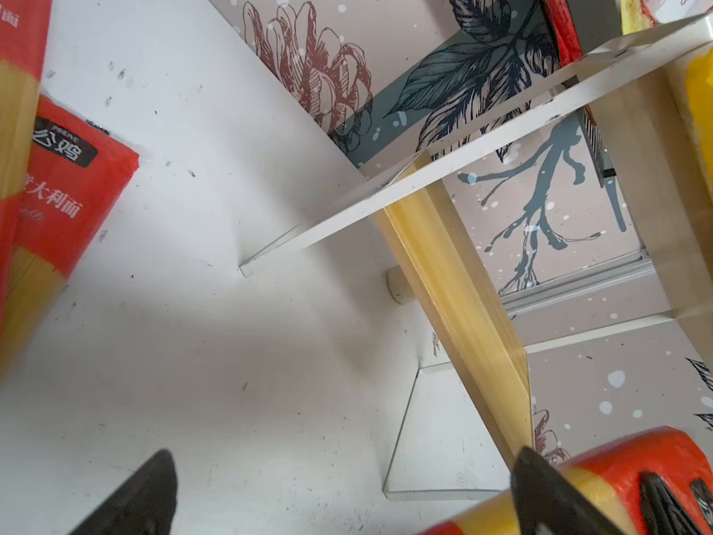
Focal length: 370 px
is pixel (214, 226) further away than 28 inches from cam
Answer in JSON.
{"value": false}
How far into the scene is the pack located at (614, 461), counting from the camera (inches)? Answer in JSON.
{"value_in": 7.7}
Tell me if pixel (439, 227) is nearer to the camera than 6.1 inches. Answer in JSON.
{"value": false}
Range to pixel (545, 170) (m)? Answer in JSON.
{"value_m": 0.717}
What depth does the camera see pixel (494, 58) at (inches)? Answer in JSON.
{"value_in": 22.2}
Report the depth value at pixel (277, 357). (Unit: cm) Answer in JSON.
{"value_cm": 36.1}
